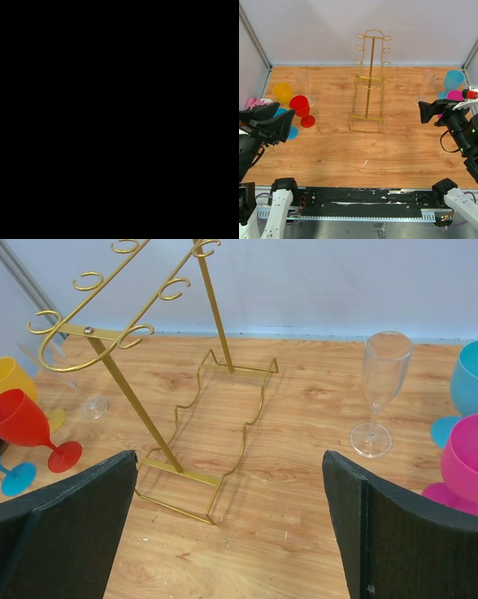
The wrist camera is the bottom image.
Q1. How far is it from point (x=293, y=366) over to point (x=348, y=416) (inches)? No need to be exact. Digits only.
A1. 7

Q2. How far back is point (x=410, y=409) relative to point (x=20, y=502), as seen by the camera (inches)? No need to be exact. Digits only.
A2. 19

Q3. Answer this for the image: point (x=411, y=515) closer to the camera than point (x=293, y=366)? True or false?
A3. true

Q4. Is point (x=147, y=525) more distant from the camera than 50in? True or false?
A4. false

Q5. How far off is point (x=348, y=416) from whoever took this picture (inches)? No need to be exact. Digits only.
A5. 23

